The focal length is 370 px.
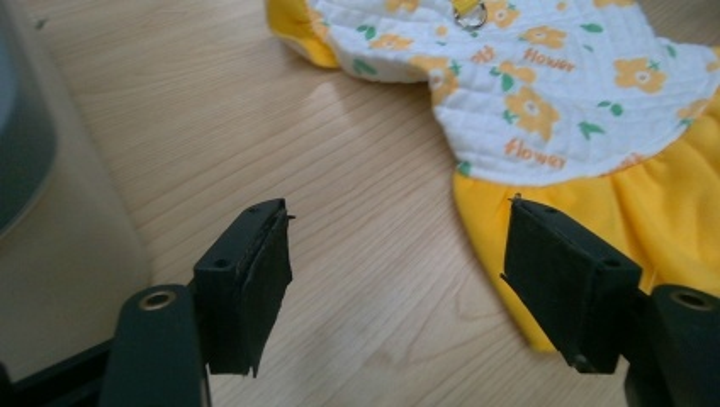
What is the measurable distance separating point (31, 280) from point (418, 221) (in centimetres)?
14.1

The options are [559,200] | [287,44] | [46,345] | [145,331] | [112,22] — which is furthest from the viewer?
[112,22]

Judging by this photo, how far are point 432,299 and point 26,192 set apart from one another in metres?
0.14

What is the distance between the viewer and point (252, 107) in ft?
0.71

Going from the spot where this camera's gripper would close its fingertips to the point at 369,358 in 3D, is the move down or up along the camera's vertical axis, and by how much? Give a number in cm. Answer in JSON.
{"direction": "down", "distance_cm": 5.2}

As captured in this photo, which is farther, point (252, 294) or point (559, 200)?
point (559, 200)

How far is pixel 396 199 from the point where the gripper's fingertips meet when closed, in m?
0.07

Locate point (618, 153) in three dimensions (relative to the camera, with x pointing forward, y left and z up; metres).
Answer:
(0.182, -0.129, 0.025)

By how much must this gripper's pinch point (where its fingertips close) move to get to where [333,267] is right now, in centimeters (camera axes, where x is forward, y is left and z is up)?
(4.8, 2.1, -2.0)

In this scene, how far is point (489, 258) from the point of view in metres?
0.16

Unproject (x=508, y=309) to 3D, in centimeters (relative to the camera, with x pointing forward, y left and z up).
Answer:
(14.9, -6.0, -4.3)

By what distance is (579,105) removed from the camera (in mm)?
202

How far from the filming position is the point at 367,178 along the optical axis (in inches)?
7.42

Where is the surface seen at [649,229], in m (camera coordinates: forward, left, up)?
(0.163, -0.129, -0.012)

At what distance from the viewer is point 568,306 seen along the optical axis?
7.7 centimetres

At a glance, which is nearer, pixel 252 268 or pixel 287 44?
pixel 252 268

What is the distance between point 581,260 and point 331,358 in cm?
9.9

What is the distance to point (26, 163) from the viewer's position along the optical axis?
9.3cm

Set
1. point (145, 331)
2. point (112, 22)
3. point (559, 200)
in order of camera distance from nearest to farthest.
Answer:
point (145, 331) → point (559, 200) → point (112, 22)

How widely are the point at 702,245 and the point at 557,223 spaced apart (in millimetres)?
128

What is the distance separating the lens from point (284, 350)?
0.14 m

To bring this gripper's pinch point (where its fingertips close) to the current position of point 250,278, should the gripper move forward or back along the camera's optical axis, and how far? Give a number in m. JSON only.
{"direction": "back", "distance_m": 0.041}

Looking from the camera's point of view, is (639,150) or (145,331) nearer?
(145,331)

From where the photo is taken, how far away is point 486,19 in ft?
0.84

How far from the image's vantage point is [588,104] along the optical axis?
0.20 metres

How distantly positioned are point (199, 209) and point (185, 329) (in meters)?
0.13

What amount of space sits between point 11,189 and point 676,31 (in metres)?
0.38
